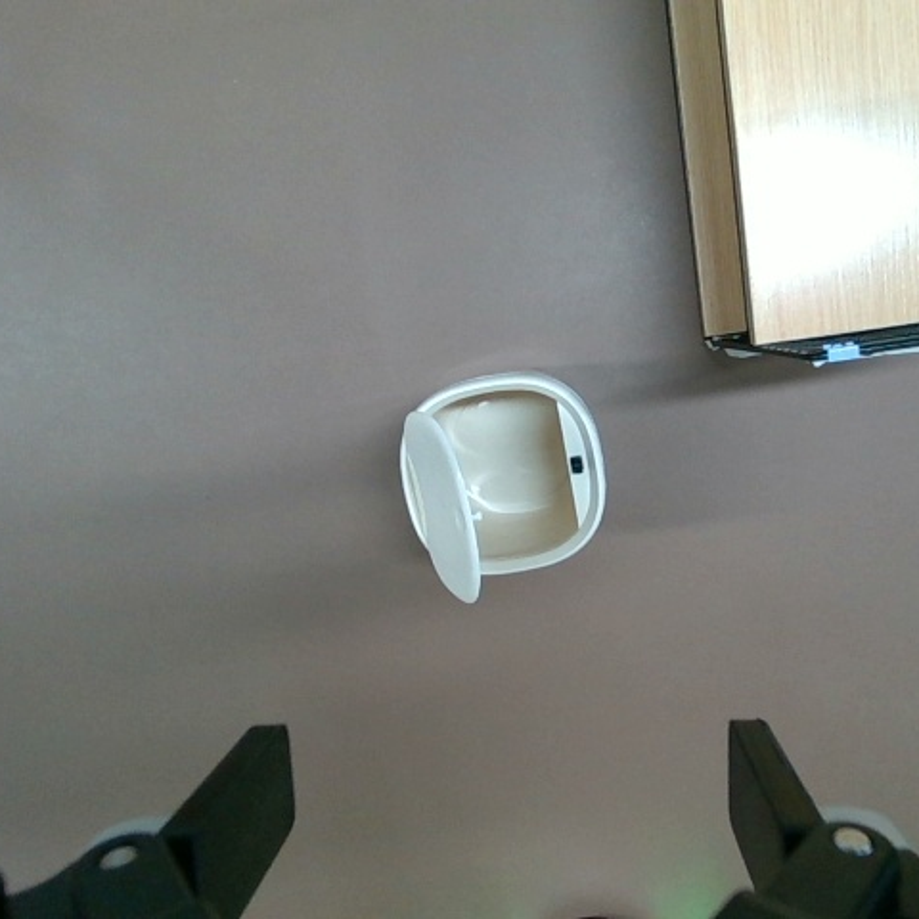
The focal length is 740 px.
range to the lid from gripper tips: 13.2 inches
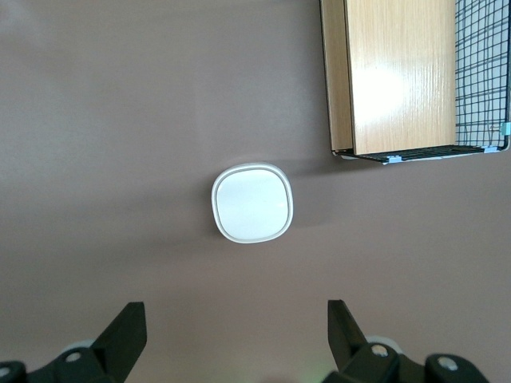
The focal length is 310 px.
range to the lid from gripper tips: 13.8 inches
